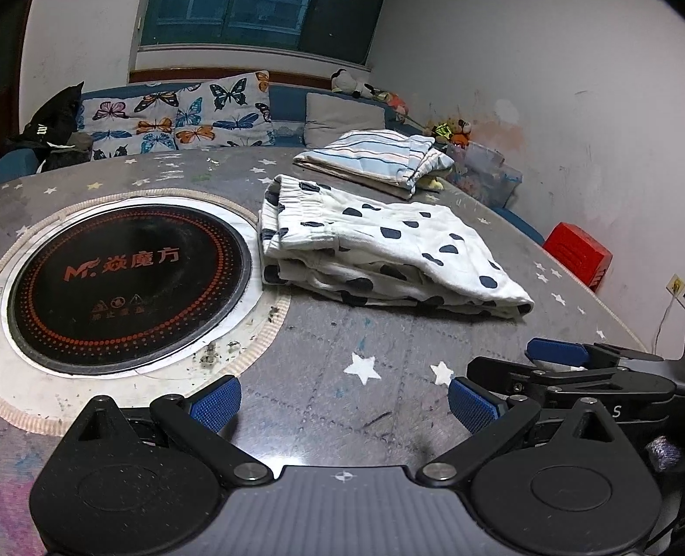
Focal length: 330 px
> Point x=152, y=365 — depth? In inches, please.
About 6.6 in.
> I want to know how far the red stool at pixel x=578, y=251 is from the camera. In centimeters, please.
About 113.7 cm.
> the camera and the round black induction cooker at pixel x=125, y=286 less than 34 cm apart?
Yes.
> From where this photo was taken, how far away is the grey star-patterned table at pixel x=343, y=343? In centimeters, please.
About 21.8 cm.
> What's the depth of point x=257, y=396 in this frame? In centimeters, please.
About 17.0 cm.
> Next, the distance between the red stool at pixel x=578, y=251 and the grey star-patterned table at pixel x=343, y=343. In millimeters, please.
About 1387 mm.
